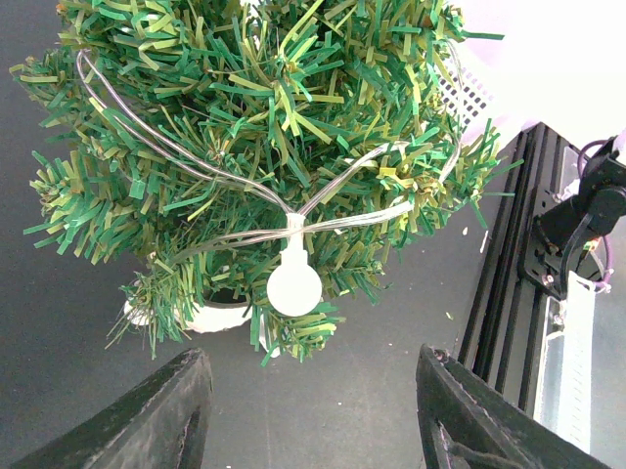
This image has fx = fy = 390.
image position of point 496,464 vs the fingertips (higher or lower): Lower.
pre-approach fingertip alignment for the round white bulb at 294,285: 0.3 inches to the left, 0.5 inches up.
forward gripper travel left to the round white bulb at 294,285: 0.8 inches.
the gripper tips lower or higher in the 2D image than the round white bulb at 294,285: Lower.
